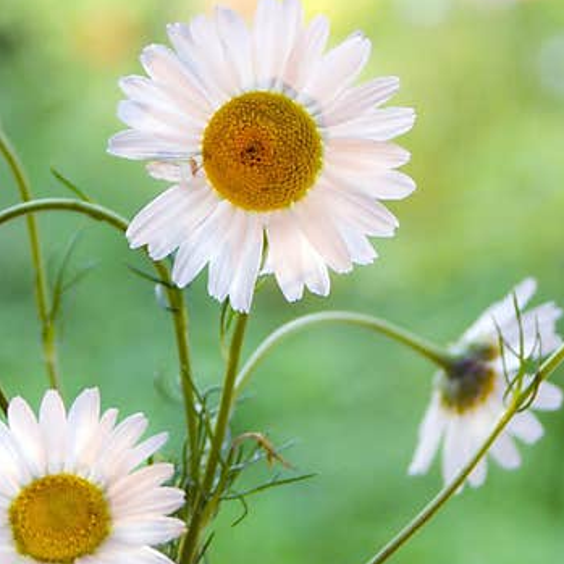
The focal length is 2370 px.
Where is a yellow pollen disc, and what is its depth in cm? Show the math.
Position in the image: (262, 151)
Endpoints: (225, 102), (299, 199)
Span in the image = √((299 - 225)² + (199 - 102)²) = 122 px
Actual span ≈ 1.8 cm
Depth = focal length × actual span / span in the image = 2370 × 1.8 / 122 = 35.0 cm
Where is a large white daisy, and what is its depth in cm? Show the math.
Position in the image: (264, 151)
Endpoints: (202, 15), (325, 293)
Span in the image = √((325 - 202)² + (293 - 15)²) = 304 px
Actual span ≈ 4.4 cm
Depth = focal length × actual span / span in the image = 2370 × 4.4 / 304 = 34.3 cm
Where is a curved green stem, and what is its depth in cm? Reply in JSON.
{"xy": [459, 479], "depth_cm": 36.5}
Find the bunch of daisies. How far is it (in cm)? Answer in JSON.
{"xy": [231, 223], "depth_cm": 35.0}
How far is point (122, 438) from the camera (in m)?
0.35
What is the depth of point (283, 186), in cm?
35.0
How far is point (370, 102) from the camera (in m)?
0.35
